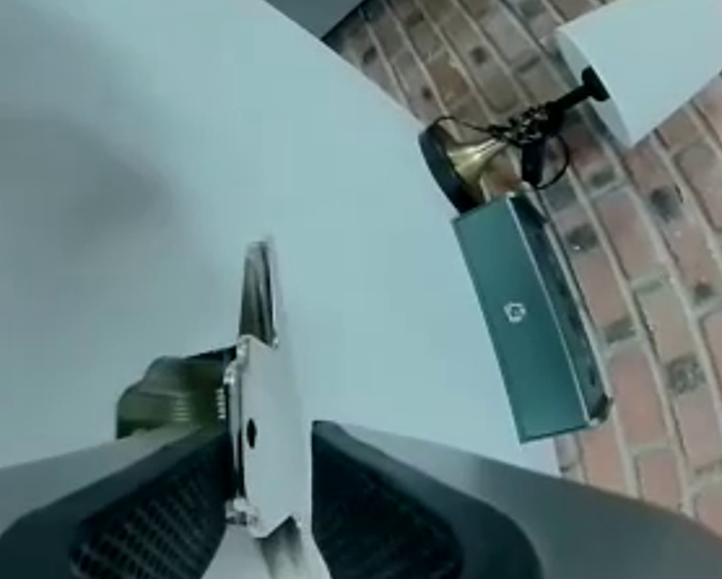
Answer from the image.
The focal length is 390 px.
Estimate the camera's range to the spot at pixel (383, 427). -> It's roughly 226 millimeters from the lens.
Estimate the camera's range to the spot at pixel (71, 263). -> It's roughly 115 millimeters from the lens.
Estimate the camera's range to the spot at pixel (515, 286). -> It's roughly 400 millimeters from the lens.
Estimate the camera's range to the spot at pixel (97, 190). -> It's roughly 130 millimeters from the lens.
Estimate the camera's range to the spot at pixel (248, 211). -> It's roughly 197 millimeters from the lens.
